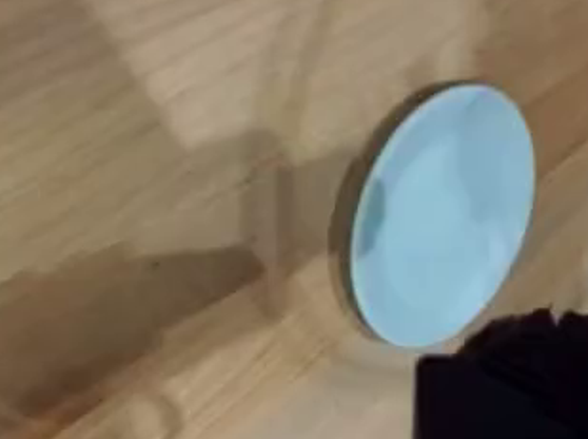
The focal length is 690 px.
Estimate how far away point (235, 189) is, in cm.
22.0
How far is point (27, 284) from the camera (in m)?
0.183
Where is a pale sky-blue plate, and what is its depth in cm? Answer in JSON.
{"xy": [448, 194], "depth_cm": 29.2}
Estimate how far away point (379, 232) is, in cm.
26.8
